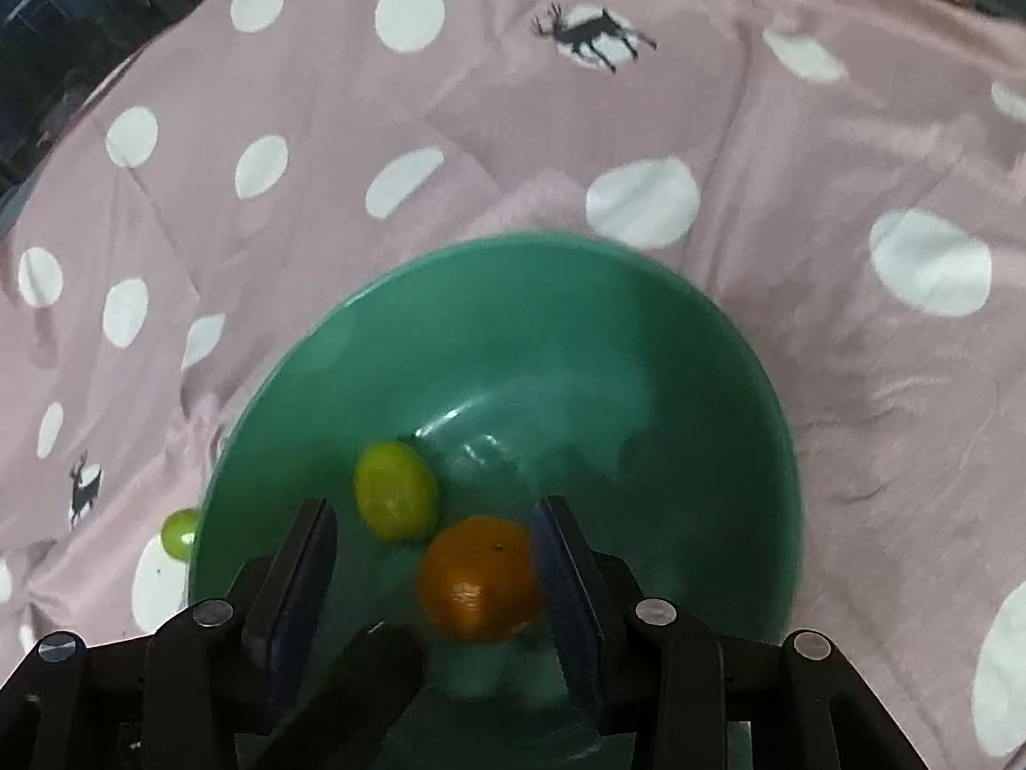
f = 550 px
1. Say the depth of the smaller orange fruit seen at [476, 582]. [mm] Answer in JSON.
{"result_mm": 165}
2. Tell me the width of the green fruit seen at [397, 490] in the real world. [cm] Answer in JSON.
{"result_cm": 3.4}
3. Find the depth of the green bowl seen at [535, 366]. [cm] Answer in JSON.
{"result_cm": 22.6}
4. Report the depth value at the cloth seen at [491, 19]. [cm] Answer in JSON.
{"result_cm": 38.8}
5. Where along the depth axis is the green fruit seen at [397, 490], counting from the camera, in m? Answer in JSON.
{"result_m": 0.217}
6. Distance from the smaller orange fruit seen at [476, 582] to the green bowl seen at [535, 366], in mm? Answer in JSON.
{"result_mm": 96}
